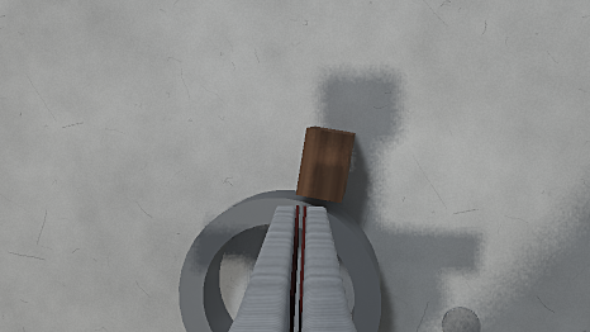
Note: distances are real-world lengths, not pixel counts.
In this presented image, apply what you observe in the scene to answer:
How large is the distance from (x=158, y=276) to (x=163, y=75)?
0.367 ft

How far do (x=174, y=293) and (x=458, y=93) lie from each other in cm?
18.9

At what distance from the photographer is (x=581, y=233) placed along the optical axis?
222 mm

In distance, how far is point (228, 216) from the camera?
0.229m

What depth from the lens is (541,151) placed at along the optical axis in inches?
8.71

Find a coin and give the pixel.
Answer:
(461, 326)

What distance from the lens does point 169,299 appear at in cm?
26.6

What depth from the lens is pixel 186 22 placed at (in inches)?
9.71

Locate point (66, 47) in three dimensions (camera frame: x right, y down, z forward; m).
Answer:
(-0.126, -0.066, 0.260)

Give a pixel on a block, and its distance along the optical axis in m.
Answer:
(326, 164), 0.211 m

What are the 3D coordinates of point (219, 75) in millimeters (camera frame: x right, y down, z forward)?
(-40, -48, 247)

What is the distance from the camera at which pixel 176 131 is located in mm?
254

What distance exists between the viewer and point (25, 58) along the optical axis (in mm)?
266

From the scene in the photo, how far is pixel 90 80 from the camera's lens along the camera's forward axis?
0.853ft
